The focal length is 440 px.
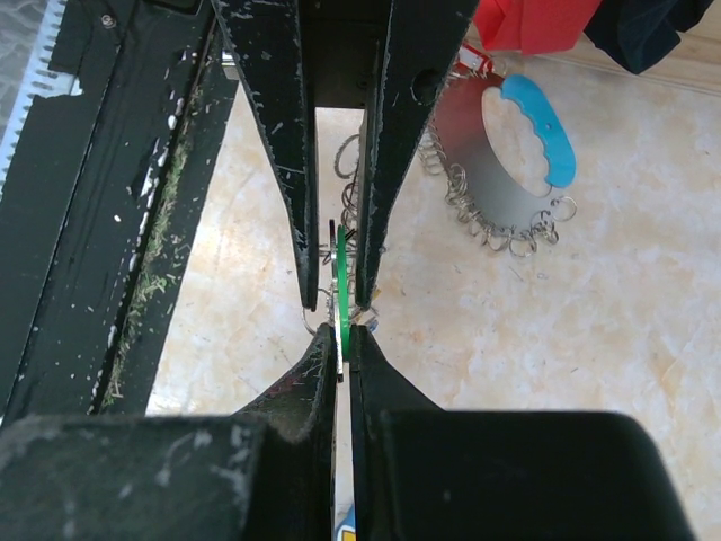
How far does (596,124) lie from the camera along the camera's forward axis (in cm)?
42.3

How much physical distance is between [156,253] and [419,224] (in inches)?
9.25

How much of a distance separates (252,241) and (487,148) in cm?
22.9

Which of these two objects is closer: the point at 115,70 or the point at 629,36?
the point at 629,36

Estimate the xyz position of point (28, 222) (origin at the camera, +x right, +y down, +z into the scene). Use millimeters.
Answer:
(-271, -42, 357)

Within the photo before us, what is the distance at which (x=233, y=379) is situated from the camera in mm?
372

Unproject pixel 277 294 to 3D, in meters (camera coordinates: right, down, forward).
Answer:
(-0.071, 0.018, 0.381)

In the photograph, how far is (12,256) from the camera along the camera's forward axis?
0.35m

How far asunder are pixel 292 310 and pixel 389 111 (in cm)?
28.3

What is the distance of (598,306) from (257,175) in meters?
0.34

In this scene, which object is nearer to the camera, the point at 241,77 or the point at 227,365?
the point at 241,77

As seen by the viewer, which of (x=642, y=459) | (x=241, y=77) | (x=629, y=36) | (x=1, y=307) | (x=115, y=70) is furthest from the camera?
(x=115, y=70)

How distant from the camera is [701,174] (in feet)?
1.42

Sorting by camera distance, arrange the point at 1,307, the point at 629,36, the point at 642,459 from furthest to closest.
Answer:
1. the point at 1,307
2. the point at 629,36
3. the point at 642,459

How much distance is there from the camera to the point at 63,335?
1.170ft

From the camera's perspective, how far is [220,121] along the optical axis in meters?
0.40

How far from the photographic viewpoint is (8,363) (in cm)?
34.9

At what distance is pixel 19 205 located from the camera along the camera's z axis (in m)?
0.36

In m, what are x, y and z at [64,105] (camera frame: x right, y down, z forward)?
(-0.248, -0.141, 0.366)

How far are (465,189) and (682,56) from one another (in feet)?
0.74

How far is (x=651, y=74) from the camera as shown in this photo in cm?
42.6

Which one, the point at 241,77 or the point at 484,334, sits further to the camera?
the point at 484,334

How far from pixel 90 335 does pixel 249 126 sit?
0.22 meters
